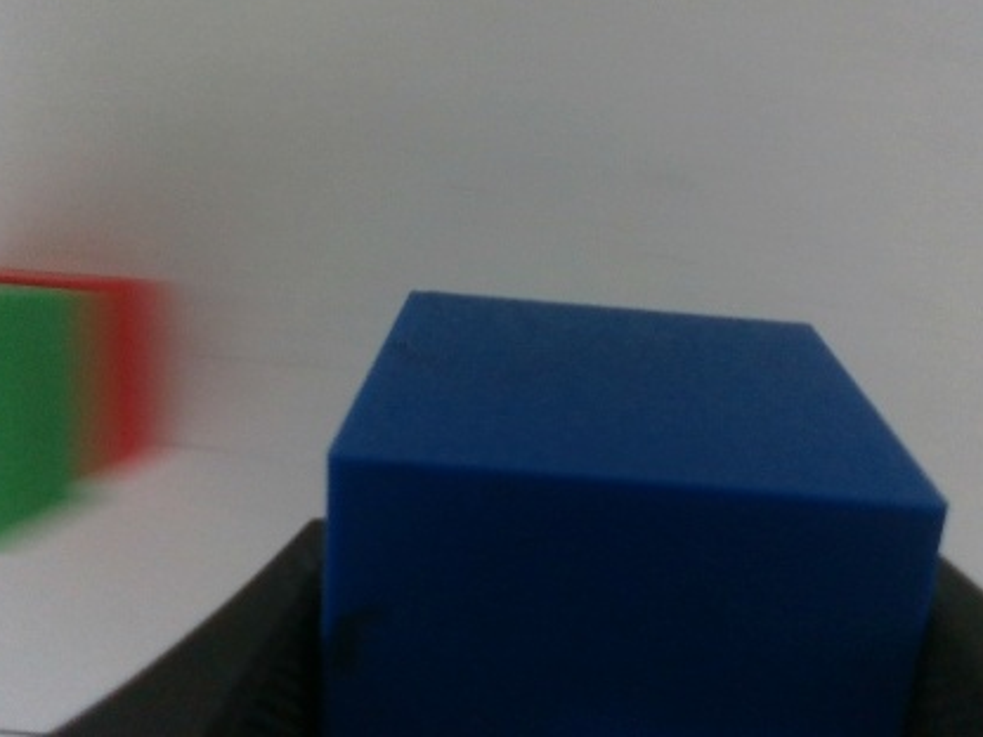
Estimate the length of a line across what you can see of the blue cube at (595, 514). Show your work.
Physical span: about 5.2 cm
Endpoints: (329, 514), (944, 514)
Span in the image = 944 - 329 = 615 px
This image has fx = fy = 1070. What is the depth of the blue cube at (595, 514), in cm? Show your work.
Depth = focal length * physical span / span in the image = 1070 * 5.2 / 615 = 9.0 cm
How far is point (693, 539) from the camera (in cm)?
9.1
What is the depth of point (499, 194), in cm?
29.8
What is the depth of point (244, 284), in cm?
29.6
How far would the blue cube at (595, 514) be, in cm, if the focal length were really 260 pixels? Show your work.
Depth = focal length * physical span / span in the image = 260 * 5.2 / 615 = 2.2 cm
